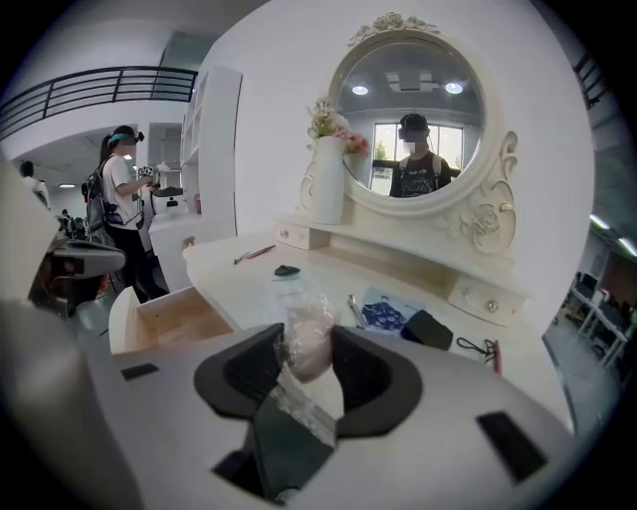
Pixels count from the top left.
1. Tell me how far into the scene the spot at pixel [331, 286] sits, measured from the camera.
I'd say 29.6 centimeters.
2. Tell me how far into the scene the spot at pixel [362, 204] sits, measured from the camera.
I'd say 41.7 centimeters.
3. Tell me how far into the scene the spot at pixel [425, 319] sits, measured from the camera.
I'd say 18.4 centimeters.
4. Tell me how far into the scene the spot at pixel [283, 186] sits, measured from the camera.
I'd say 62.6 centimeters.
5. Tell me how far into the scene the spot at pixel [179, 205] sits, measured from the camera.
I'd say 173.5 centimeters.
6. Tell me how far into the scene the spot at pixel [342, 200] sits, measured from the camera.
I'd say 41.0 centimeters.
